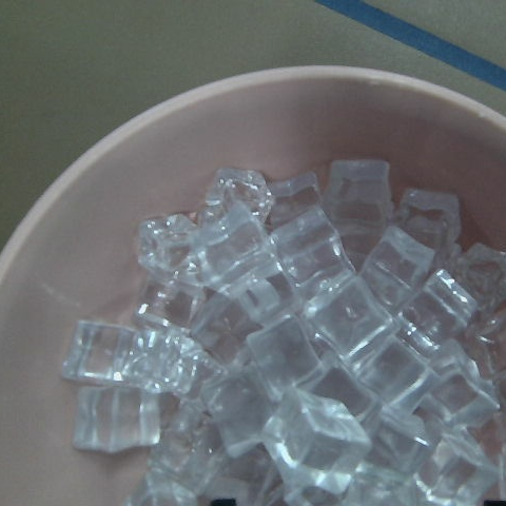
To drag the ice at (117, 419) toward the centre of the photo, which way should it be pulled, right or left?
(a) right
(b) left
a
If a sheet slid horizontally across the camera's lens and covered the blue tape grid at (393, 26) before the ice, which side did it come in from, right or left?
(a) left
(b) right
b
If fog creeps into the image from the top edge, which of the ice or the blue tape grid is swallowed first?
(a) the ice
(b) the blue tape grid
b
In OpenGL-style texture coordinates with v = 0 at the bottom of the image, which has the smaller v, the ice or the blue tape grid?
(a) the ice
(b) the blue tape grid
a
